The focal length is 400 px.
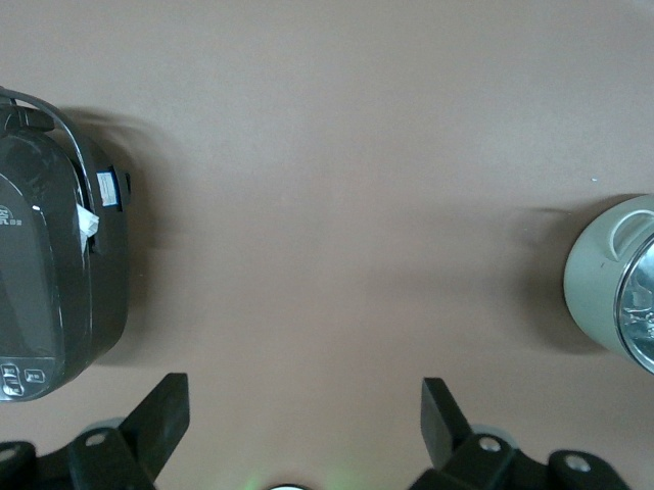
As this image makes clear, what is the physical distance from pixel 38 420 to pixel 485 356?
2.581ft

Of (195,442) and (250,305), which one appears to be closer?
(250,305)

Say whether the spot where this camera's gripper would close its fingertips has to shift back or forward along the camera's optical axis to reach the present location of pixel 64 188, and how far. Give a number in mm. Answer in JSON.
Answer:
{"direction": "forward", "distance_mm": 297}

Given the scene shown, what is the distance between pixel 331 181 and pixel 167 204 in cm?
26.0

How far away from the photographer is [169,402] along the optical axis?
13.3 centimetres

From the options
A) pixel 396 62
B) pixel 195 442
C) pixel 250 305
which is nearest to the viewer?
pixel 396 62

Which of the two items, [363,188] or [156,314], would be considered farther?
[156,314]

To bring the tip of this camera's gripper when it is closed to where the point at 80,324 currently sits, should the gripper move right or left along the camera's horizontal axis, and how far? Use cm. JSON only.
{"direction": "left", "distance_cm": 30.2}

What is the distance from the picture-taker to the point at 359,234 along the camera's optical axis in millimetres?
621

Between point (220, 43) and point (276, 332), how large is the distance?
45.0 centimetres

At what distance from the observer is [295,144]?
23.46 inches

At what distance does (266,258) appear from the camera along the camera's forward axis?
24.82 inches

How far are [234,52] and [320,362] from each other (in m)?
0.501

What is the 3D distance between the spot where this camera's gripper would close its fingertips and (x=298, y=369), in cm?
52.4

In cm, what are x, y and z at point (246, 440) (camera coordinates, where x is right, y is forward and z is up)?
(-14.8, 69.7, -33.8)

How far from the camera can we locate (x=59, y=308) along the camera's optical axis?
46.4 centimetres

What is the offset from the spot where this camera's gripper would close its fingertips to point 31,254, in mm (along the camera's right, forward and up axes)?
(-327, 279, 56)

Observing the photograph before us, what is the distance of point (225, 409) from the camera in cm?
68.5

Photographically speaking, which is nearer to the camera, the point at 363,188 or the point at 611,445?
the point at 363,188

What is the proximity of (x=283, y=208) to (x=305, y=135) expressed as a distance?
116mm

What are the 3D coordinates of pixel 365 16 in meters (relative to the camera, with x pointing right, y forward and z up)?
(0.050, 0.559, 0.331)

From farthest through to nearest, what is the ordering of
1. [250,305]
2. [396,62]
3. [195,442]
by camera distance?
[195,442] → [250,305] → [396,62]

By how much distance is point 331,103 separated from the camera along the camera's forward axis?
22.96 inches

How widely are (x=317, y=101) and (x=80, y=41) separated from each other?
0.356 meters

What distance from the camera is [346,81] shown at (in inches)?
22.70

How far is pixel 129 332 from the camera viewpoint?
66.0 cm

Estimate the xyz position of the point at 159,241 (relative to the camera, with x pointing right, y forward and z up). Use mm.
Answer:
(-271, 629, 13)
